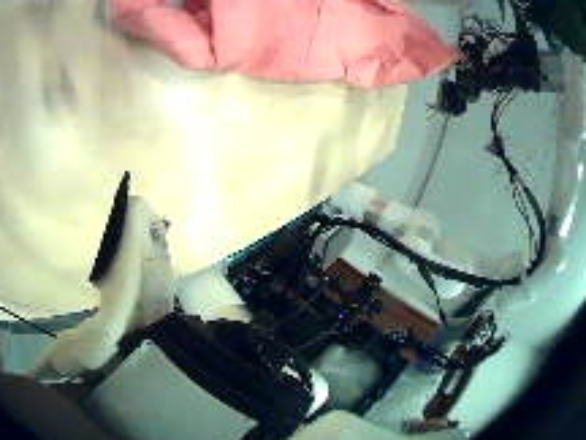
> Give me the range from the camera to the spot at <283, 123>.
Roughly 267 mm
> If you measured straight from the spot at <196, 283> to the spot at <280, 256> with a ruler, what would you get?
Roughly 440 mm
> Please compute the straight-line distance between the spot at <356, 120> and the spot at <283, 123>.
Roughly 239 mm
